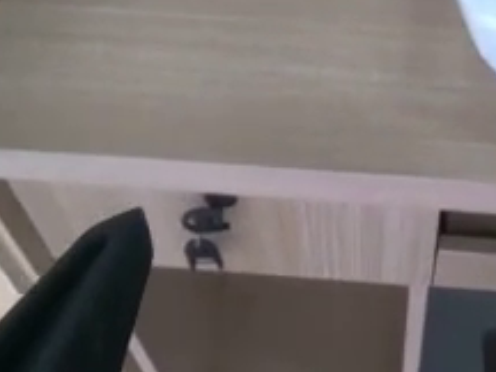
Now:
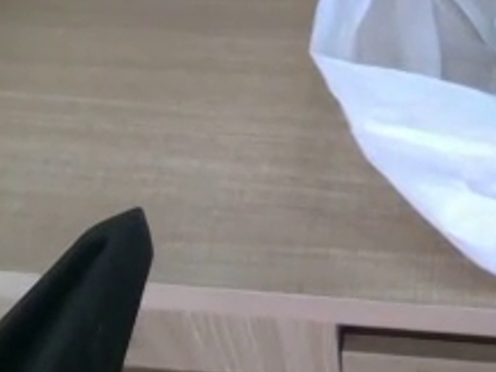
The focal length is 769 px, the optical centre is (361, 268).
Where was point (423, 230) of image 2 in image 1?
out of view
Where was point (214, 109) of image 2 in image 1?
[324, 24]
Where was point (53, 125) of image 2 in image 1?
[178, 37]
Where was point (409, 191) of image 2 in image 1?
out of view
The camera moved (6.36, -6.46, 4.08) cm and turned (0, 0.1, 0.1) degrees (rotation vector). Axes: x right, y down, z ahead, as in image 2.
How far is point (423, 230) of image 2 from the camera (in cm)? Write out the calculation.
Match in image 1: out of view, so can't triangulate
Depth by eye ≈ 41.8 cm
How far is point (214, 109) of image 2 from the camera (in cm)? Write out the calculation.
Match in image 1: (324, 24)
Lens distortion: small
Without the rotation = (324, 24) rotated by (0, -0.1, -0.1) degrees = (322, 24)
Parallax in x = 322 - 214 = 108 px
Pixels from centre = 322 - 361 = -39 px
Depth = (focal length · move right - pixels from centre · move ahead) / parallax = (769 · 6.36 - (-39) · 4.08) / 108 = (4890.84 - (-159.12)) / 108 = 5049.96 / 108 = 46.8 cm
